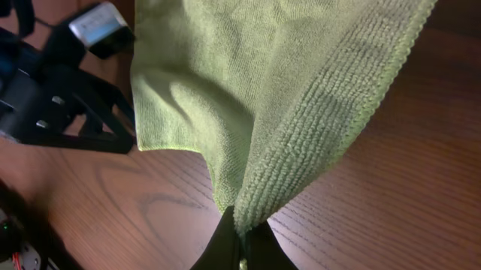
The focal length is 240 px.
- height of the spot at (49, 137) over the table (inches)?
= 4.0
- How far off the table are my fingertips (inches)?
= 4.4
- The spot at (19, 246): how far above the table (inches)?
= 1.2
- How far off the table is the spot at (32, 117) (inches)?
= 4.4
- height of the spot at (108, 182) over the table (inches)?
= 0.0
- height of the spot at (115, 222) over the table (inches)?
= 0.0
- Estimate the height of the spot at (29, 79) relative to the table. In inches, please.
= 4.3
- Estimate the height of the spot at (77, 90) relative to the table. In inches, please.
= 3.5
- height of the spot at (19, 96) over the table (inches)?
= 4.5
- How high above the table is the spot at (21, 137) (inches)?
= 4.6
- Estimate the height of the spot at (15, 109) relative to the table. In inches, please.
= 4.6
